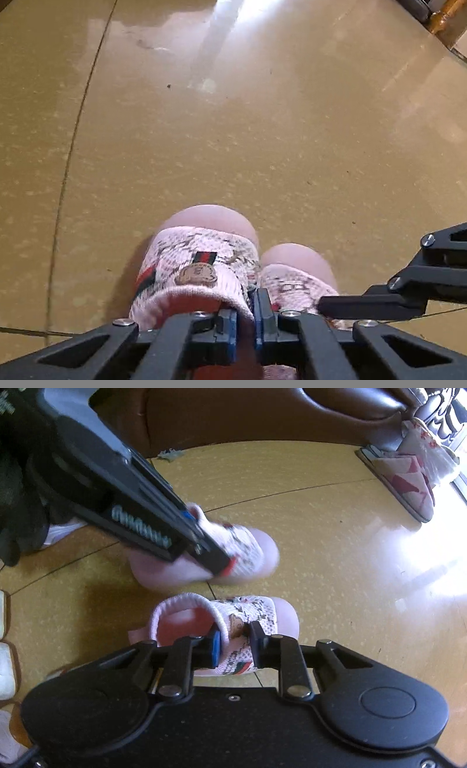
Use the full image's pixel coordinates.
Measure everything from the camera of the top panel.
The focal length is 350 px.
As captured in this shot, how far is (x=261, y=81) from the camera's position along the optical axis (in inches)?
14.45

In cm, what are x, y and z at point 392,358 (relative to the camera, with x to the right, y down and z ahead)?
(3.6, 3.8, 6.7)

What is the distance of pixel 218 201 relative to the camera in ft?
0.813

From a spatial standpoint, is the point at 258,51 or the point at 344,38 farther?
the point at 344,38

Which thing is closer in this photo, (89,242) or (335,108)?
(89,242)

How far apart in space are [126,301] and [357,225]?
20.0cm

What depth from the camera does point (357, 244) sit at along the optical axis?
27.5 cm

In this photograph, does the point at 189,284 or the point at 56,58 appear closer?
the point at 189,284

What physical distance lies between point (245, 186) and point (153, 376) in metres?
0.207

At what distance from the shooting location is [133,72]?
0.982 feet

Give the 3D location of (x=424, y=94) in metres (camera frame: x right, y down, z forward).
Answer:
(0.370, -0.192, 0.599)

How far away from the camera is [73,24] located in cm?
31.4

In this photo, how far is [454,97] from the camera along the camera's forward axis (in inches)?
28.26

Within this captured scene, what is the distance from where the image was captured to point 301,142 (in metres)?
0.329

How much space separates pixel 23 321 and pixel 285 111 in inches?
11.60

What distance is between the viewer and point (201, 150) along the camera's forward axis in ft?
0.892

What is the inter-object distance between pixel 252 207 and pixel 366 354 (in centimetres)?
18.3
